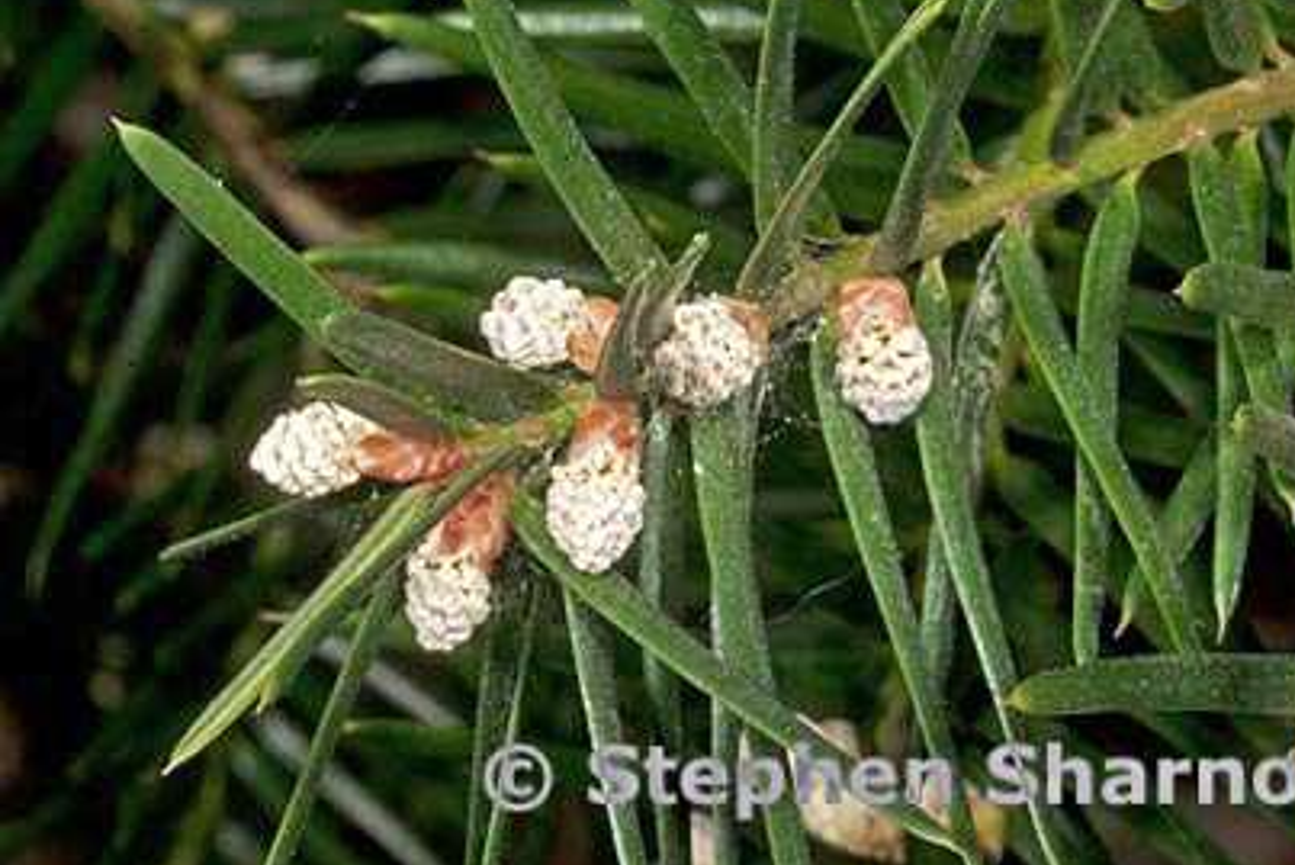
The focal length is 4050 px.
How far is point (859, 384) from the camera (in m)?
0.248
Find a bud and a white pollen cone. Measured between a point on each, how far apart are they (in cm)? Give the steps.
Bud: at (599, 487), depth ≈ 23.2 cm
White pollen cone: at (457, 567), depth ≈ 23.4 cm
Gap in the image plane ≈ 1.0 cm
Depth gap = 23.4 - 23.2 = 0.2 cm
Distance = √(gap in the image plane² + depth gap²) = √(1.0² + 0.2²) = 1.0 cm
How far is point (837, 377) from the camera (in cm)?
24.9
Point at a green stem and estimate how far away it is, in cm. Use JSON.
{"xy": [1107, 159], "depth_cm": 27.0}
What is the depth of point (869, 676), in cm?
33.5
